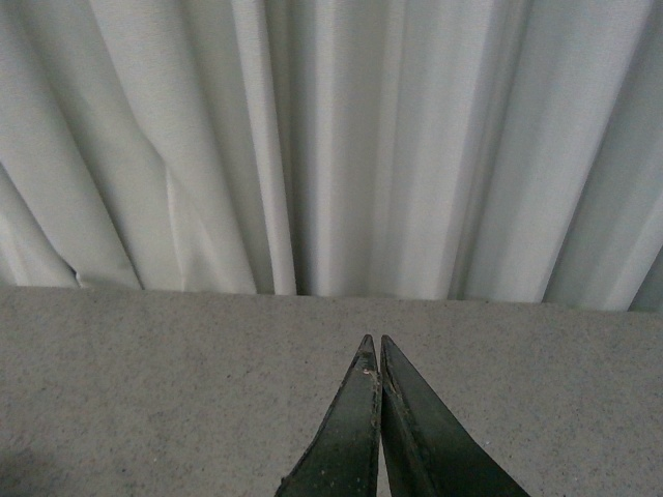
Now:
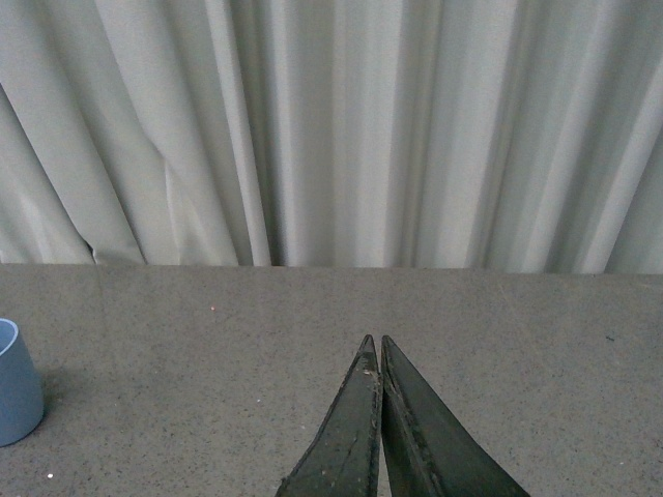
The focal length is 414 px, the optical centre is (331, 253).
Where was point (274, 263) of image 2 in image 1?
[300, 292]
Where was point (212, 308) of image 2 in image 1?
[226, 356]
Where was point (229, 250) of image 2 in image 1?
[245, 275]
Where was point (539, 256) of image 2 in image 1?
[628, 291]
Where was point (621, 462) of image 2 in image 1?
out of view
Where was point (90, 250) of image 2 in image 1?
[73, 272]
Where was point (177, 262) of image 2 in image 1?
[181, 288]
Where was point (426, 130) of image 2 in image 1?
[501, 133]
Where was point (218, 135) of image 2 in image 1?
[235, 133]
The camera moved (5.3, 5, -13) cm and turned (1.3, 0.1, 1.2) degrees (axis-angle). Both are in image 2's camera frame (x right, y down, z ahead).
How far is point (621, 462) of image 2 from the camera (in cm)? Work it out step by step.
In image 1: out of view, so can't triangulate
Depth by eye ≈ 37.9 cm
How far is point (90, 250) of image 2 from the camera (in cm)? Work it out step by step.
In image 1: (73, 272)
Lens distortion: small
With the camera's turn undone = (73, 272) rotated by (-1.3, -0.1, -1.2) degrees = (72, 287)
Shift in y = 287 - 250 = 37 px
Pixels from centre = 287 - 253 = 34 px
Depth = (focal length · move down - pixels from centre · move ahead) / shift = (414 · 5 - 34 · (-13)) / 37 = (2070 - (-442)) / 37 = 2512 / 37 = 67.9 cm
